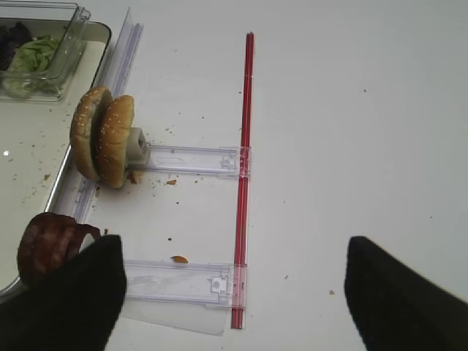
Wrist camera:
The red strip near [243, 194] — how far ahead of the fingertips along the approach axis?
24.4 centimetres.
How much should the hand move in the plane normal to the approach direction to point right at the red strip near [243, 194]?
Right 0.9 centimetres; down 9.6 centimetres.
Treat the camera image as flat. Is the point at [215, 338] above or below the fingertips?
Below.
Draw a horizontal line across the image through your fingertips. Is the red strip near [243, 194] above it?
Yes.
